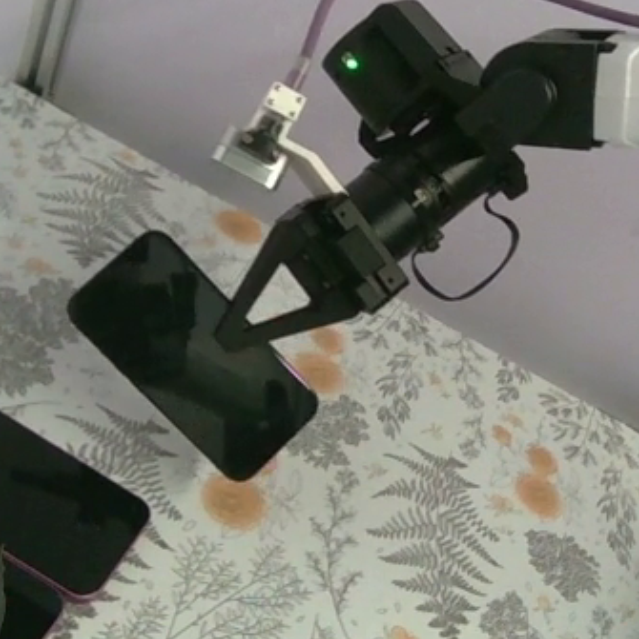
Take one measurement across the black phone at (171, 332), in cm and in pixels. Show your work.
Physical size ≈ 14.6 cm
Edges: (104, 265), (282, 443)
Apparent size = √((282 - 104)² + (443 - 265)²) = 252 px
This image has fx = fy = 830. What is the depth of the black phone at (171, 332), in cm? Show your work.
Depth = focal length · physical size / apparent size = 830 · 14.6 / 252 = 48.1 cm
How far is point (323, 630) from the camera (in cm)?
47.4
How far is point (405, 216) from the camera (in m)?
0.48
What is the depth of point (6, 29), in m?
0.74
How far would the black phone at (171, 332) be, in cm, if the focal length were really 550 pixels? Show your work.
Depth = focal length · physical size / apparent size = 550 · 14.6 / 252 = 31.9 cm
